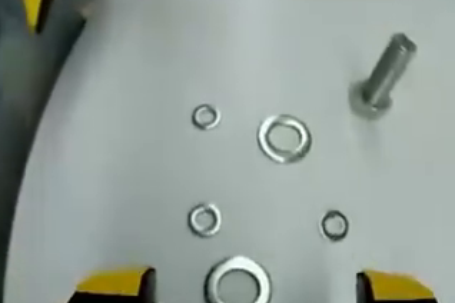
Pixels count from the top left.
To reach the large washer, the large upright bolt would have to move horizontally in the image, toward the left.
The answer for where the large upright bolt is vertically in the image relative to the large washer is up.
